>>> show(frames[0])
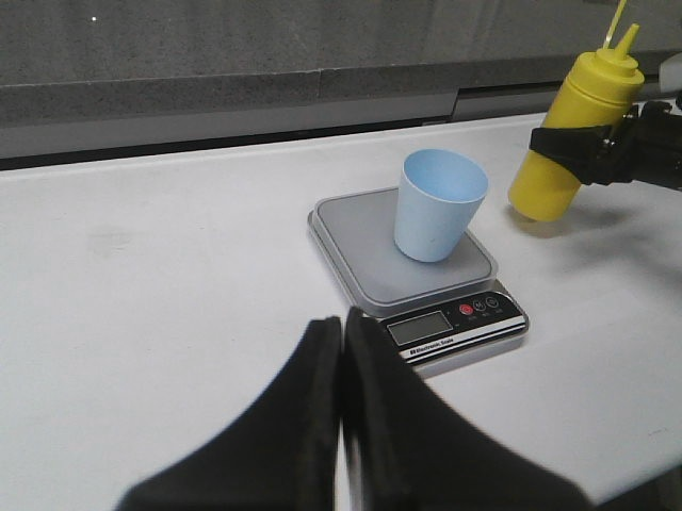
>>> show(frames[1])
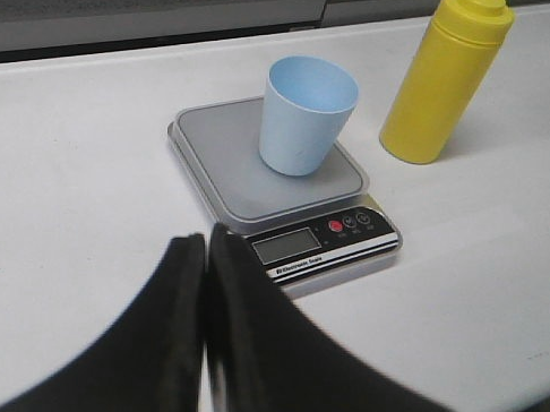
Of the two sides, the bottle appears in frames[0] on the right.
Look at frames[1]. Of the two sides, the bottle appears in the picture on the right.
